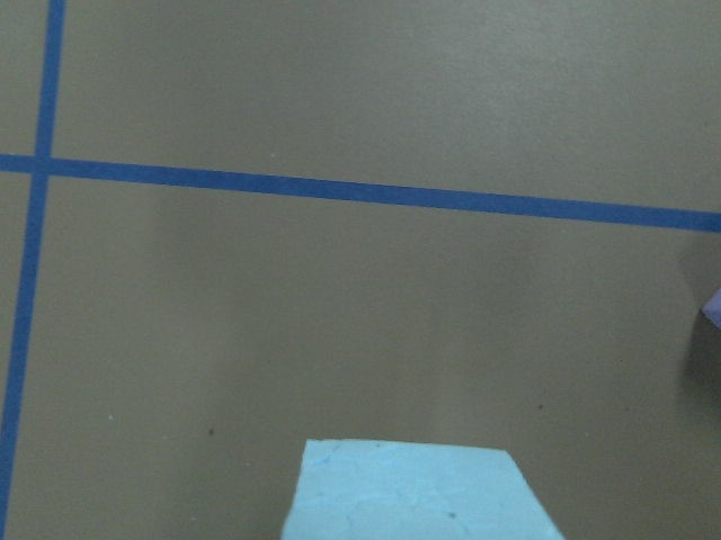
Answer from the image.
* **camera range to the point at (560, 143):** 0.273 m.
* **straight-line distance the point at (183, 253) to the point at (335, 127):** 0.105 m.
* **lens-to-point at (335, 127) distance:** 0.277 m.
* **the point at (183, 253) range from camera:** 0.277 m.
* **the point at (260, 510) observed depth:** 0.270 m.
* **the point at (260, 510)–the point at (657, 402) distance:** 0.212 m.
